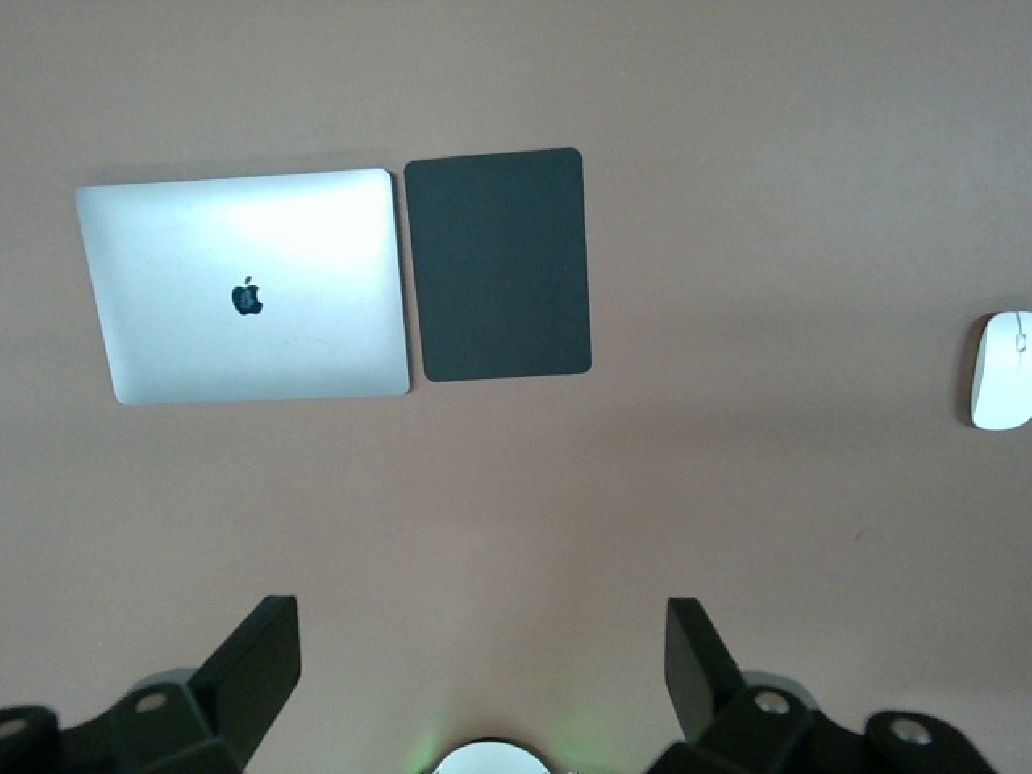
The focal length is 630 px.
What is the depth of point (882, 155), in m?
0.552
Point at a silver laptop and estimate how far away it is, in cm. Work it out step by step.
Pixel: (245, 289)
Edges: (98, 299), (399, 281)
Apparent size = √((399 - 98)² + (299 - 281)²) = 302 px
True size ≈ 30.2 cm
Distance = focal length × true size / apparent size = 630 × 30.2 / 302 = 63.0 cm
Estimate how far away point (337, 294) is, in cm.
59.4
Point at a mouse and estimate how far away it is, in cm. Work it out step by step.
Pixel: (1002, 391)
Edges: (1001, 313), (1001, 429)
Apparent size = 429 - 313 = 116 px
True size ≈ 11.0 cm
Distance = focal length × true size / apparent size = 630 × 11.0 / 116 = 59.7 cm
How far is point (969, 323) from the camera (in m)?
0.584
